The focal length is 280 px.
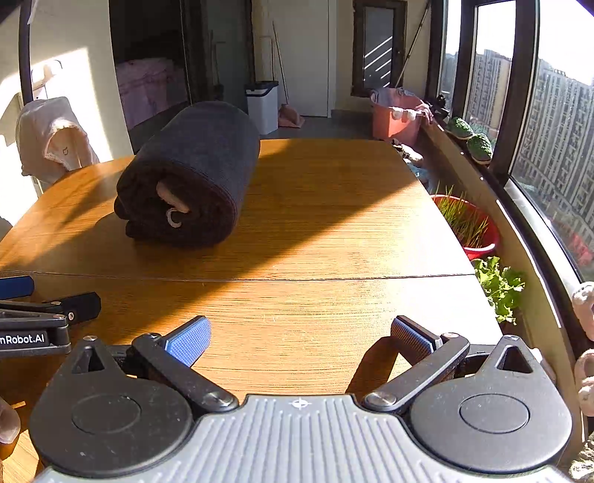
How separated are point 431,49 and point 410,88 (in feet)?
1.405

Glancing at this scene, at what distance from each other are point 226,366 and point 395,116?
185.5cm

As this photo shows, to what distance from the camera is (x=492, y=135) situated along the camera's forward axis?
3.628 feet

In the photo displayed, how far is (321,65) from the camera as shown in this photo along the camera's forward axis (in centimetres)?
193.1

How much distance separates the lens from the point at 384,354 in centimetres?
14.5

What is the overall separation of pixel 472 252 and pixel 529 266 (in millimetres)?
208

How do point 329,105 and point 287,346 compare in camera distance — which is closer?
point 287,346

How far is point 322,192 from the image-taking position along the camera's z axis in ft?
0.885

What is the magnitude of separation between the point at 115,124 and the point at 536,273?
1446mm

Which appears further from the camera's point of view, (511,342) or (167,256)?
(167,256)

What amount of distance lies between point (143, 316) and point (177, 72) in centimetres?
233.3

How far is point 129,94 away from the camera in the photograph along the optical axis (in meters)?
1.348

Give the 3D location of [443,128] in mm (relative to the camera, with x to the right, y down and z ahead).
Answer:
(942, -821, 1525)

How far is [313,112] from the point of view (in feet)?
7.292

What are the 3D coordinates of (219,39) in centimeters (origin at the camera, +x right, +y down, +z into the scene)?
(-62.6, -164.3, 160.4)

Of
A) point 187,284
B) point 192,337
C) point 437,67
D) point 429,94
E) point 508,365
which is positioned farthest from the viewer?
point 429,94

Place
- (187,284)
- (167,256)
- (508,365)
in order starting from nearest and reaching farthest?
(508,365)
(187,284)
(167,256)

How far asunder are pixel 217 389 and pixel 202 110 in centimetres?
24.2

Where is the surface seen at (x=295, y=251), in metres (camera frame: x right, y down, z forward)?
(-0.003, -0.001, 0.208)

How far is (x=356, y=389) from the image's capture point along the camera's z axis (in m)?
0.130

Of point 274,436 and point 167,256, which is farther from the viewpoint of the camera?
point 167,256

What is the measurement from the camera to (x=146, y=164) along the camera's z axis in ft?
0.544

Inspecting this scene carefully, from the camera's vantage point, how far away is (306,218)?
239 mm
